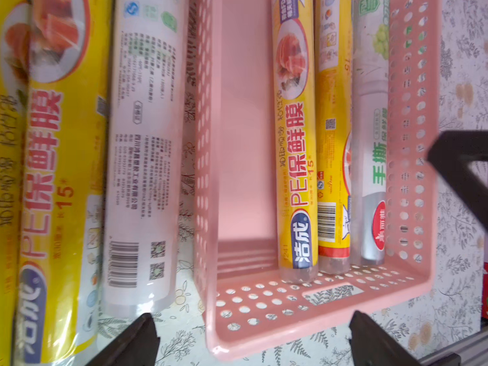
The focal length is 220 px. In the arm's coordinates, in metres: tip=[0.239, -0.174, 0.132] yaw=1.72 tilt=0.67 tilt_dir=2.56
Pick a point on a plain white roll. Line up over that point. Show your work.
Plain white roll: at (145, 163)
Spot straight below the gripper: (199, 258)
Gap right in the picture ≈ -0.043 m
Gap up in the picture ≈ 0.071 m
Picture right, in the arm's axes = (cos(yaw), sin(yaw)) = (cos(1.72), sin(1.72)) = (-0.149, 0.989)
Picture up, in the arm's axes = (-sin(yaw), cos(yaw)) = (-0.989, -0.149)
Move = gap right × picture right + gap up × picture up = -0.043 × (-0.149, 0.989) + 0.071 × (-0.989, -0.149) = (-0.064, -0.053) m
Goal = tip + move = (0.239, -0.174) + (-0.064, -0.053) = (0.175, -0.227) m
Length of the move = √((-0.064)² + (-0.053)²) = 0.083 m
Lined up already (within 0.02 m)? 0.083 ≥ 0.02, so no
